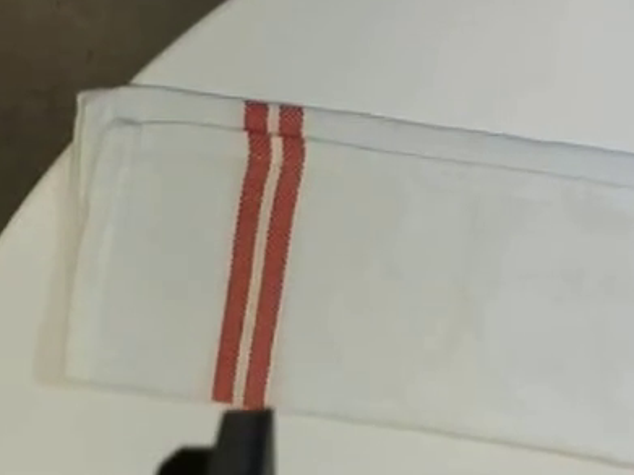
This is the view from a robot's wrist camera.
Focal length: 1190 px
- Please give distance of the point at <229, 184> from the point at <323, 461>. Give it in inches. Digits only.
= 5.6
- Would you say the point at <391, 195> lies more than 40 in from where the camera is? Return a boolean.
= false
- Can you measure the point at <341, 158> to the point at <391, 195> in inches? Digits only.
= 1.1
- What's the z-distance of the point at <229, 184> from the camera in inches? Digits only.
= 20.3
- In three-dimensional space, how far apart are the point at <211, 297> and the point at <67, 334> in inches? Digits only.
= 2.8
